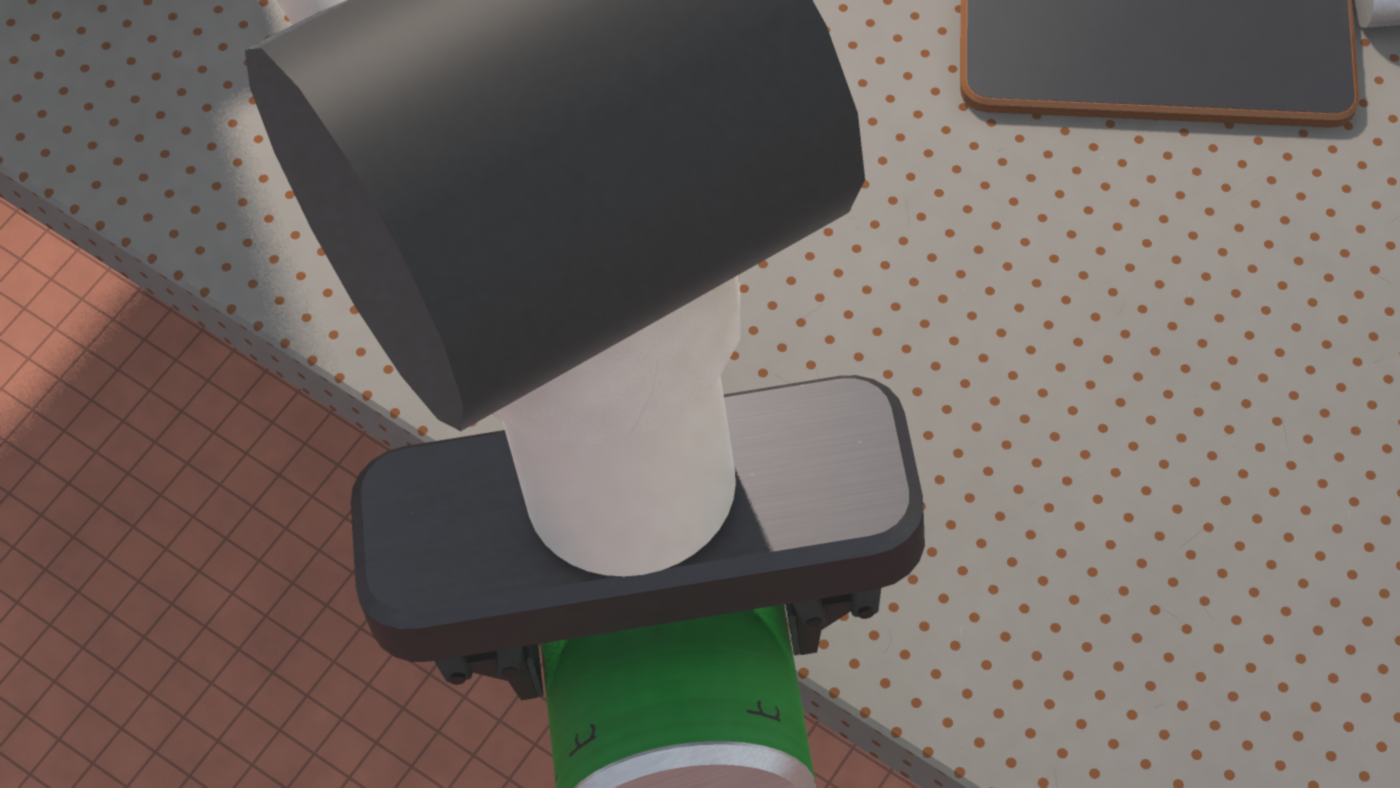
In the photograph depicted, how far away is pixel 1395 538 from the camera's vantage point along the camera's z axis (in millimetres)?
866

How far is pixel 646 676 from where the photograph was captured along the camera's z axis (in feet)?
2.348

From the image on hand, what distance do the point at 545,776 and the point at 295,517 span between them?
0.781 ft

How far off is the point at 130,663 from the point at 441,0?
1128 mm

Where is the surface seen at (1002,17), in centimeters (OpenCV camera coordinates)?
(11.3, -14.0, 95.1)

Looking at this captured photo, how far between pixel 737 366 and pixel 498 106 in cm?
38.3

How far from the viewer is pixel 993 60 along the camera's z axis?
943mm

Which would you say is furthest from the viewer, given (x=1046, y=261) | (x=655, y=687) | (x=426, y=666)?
(x=426, y=666)

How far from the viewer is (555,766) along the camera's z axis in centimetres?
73.3

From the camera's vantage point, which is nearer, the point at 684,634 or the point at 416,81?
the point at 416,81

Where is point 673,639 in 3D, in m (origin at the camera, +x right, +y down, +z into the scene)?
(-0.007, 0.069, 0.722)

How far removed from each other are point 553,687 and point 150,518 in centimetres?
94.6

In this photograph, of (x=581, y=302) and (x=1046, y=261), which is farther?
(x=1046, y=261)

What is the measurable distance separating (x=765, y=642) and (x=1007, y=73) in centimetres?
29.5

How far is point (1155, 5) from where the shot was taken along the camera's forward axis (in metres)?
0.954

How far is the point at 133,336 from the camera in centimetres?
169.3

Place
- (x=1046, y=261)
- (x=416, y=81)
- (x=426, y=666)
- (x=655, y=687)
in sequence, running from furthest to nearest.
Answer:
1. (x=426, y=666)
2. (x=1046, y=261)
3. (x=655, y=687)
4. (x=416, y=81)

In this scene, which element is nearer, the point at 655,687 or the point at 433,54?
the point at 433,54

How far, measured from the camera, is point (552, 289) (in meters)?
0.530

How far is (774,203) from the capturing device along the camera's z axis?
1.808 feet

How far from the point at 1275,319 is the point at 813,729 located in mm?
719

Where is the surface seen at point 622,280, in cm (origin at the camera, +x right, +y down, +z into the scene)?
(-1.6, -2.4, 54.0)

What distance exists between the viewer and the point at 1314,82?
3.079 feet
